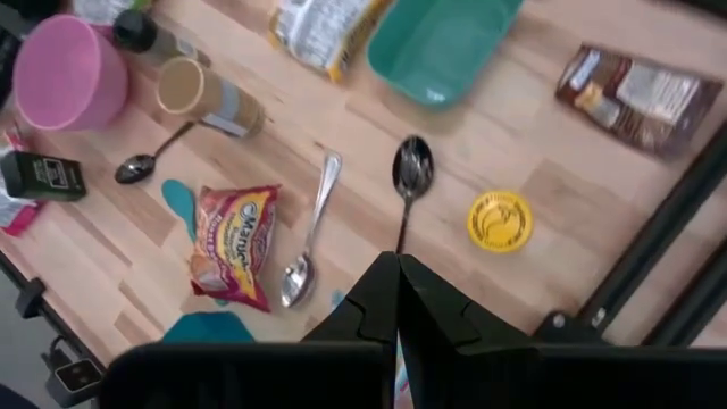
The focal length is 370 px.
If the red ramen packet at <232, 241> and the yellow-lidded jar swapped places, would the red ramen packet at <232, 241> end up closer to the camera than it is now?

Yes

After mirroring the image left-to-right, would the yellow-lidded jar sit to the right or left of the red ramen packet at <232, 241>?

Left

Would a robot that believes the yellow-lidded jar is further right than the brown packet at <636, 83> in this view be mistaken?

Yes

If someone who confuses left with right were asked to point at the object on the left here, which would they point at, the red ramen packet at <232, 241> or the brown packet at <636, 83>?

The brown packet

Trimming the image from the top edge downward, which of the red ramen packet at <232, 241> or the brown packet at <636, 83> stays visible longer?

The red ramen packet

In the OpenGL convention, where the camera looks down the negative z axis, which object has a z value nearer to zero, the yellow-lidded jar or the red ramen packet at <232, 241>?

The yellow-lidded jar

